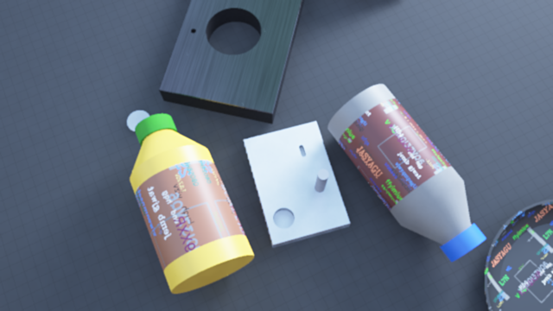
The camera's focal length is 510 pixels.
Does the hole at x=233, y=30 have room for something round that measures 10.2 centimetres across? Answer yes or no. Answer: no
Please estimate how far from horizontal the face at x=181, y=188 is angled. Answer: 5°
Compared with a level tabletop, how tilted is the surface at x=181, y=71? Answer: 0°
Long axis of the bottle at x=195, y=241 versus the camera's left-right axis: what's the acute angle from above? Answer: 66°
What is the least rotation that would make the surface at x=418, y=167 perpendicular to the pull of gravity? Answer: 5°
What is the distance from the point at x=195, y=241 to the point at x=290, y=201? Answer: 9.3 centimetres
